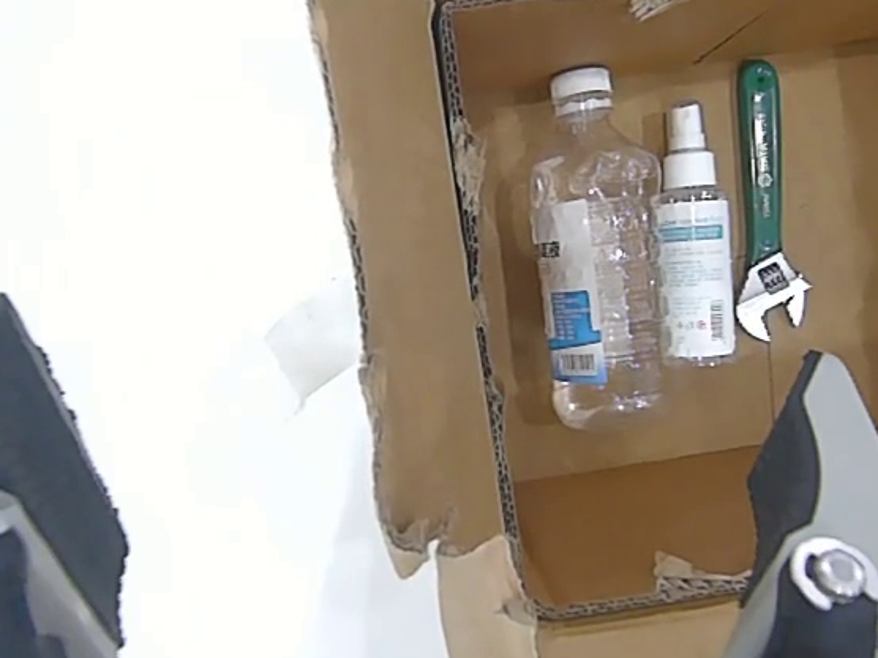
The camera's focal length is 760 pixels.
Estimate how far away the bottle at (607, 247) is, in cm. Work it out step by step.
Physical span ≈ 6.0 cm
Opposite edges: (536, 247), (652, 247)
Span in pixels = 652 − 536 = 116 px
Depth = focal length × physical span ÷ span in pixels = 760 × 6.0 ÷ 116 = 39.3 cm
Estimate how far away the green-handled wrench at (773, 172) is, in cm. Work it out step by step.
Physical span ≈ 13.5 cm
Opposite edges: (773, 67), (773, 306)
Span in pixels = 306 − 67 = 239 px
Depth = focal length × physical span ÷ span in pixels = 760 × 13.5 ÷ 239 = 42.9 cm
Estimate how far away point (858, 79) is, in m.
0.425
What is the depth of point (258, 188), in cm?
42.5
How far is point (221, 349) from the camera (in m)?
0.432
